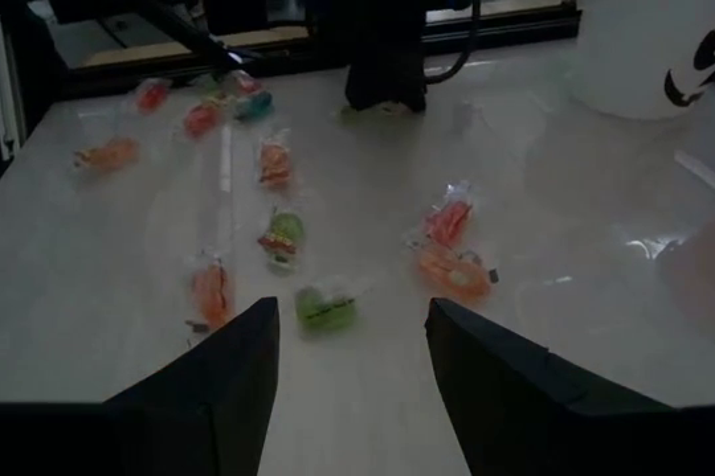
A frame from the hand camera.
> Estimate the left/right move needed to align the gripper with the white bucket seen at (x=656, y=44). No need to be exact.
right by 11 in
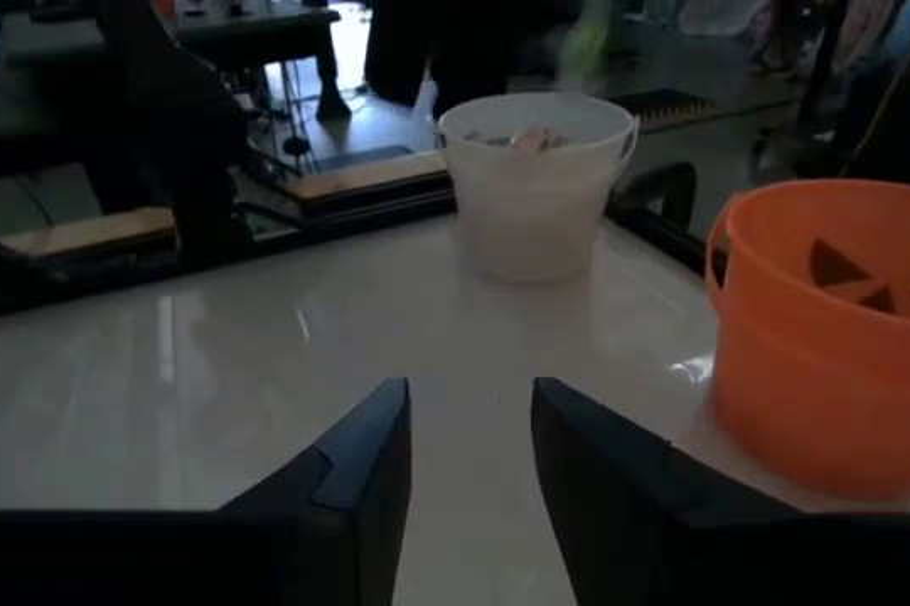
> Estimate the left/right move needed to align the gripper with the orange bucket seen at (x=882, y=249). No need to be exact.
right by 10 in
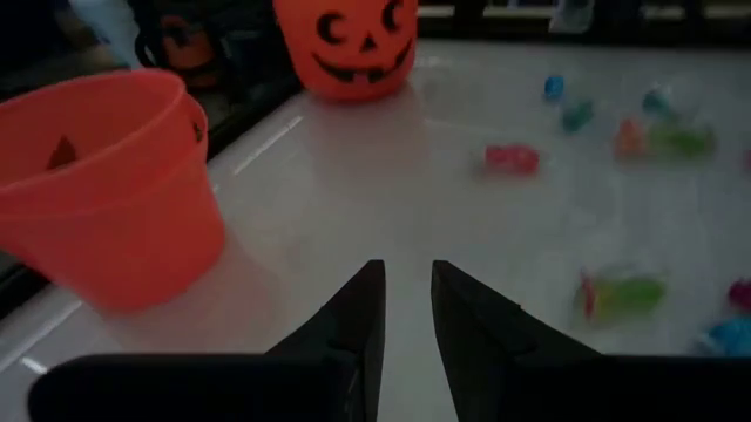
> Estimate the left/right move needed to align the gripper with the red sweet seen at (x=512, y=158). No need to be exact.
right by 4 in
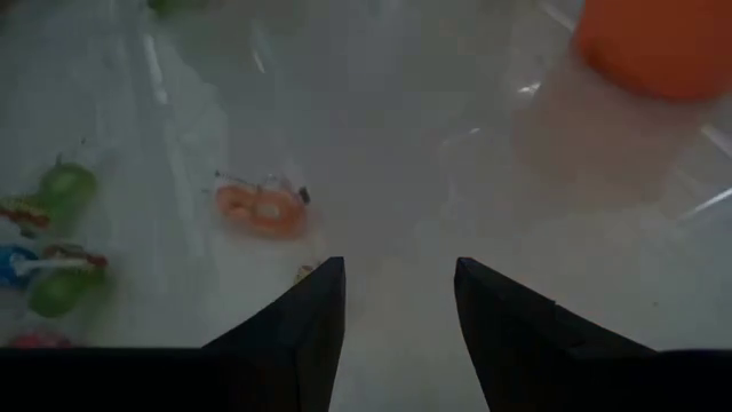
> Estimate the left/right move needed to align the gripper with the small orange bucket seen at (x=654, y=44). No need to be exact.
right by 6 in
